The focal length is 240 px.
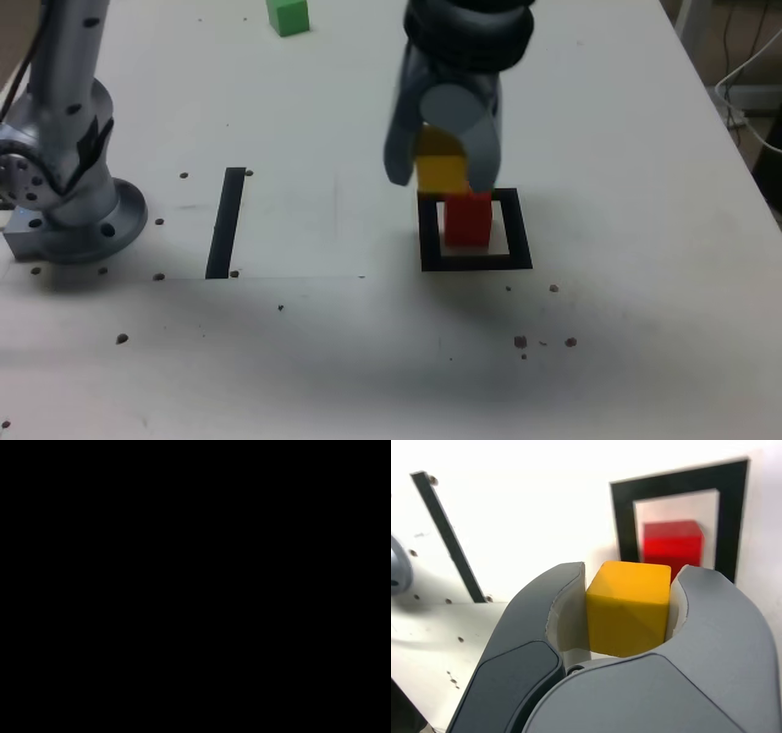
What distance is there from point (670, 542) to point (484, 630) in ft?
0.88

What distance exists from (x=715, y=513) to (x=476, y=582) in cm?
25.4

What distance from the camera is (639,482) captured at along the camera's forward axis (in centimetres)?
18.6

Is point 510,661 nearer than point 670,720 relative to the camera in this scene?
No

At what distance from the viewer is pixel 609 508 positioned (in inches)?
7.91

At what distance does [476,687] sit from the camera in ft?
0.21

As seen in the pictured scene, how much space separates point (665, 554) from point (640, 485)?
6.3 centimetres

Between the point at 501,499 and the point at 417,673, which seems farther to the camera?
the point at 417,673

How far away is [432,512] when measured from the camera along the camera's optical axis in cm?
24.6

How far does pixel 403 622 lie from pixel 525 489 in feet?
1.00

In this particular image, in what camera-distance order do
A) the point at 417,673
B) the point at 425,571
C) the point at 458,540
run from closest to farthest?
the point at 458,540 < the point at 425,571 < the point at 417,673

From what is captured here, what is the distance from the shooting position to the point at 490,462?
20.6 centimetres

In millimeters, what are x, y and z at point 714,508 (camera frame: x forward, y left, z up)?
(182, -100, 60)

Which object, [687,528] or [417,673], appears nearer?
[687,528]

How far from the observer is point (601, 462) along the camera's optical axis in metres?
0.18

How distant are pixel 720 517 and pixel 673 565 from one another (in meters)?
0.06

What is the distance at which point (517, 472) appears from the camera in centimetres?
20.4

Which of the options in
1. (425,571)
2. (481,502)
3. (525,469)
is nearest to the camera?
(525,469)

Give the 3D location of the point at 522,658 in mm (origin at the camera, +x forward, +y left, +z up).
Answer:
(72, 19, -22)

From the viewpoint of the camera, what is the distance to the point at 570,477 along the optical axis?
0.644 ft

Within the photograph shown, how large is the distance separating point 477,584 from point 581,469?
0.18 metres

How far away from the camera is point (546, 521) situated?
22.1cm

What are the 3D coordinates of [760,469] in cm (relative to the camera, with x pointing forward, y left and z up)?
(16.3, -12.1, 8.1)
